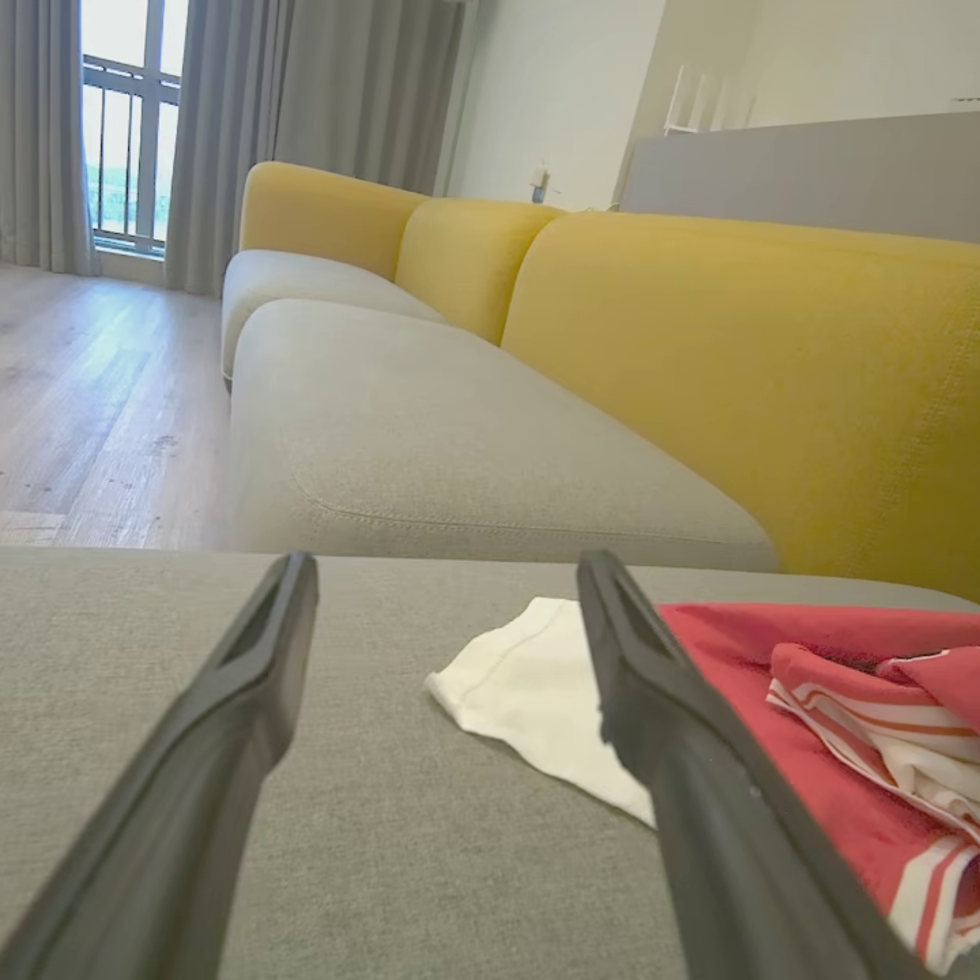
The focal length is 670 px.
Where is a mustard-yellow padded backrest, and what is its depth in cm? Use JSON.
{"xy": [874, 376], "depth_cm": 69.6}
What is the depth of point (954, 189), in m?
0.936
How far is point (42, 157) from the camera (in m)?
2.926
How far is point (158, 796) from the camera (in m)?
0.070
